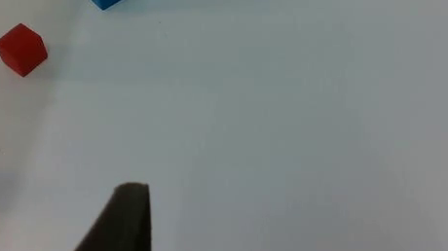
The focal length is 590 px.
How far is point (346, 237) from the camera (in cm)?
39.7
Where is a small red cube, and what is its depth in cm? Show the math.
Pixel: (21, 49)
Edge pixels: (7, 32), (36, 66)
Span in pixels = √((36 - 7)² + (66 - 32)²) = 45 px
Actual span ≈ 3.8 cm
Distance = focal length × actual span / span in pixels = 590 × 3.8 / 45 = 49.8 cm
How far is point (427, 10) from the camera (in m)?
0.521
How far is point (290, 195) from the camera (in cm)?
42.0
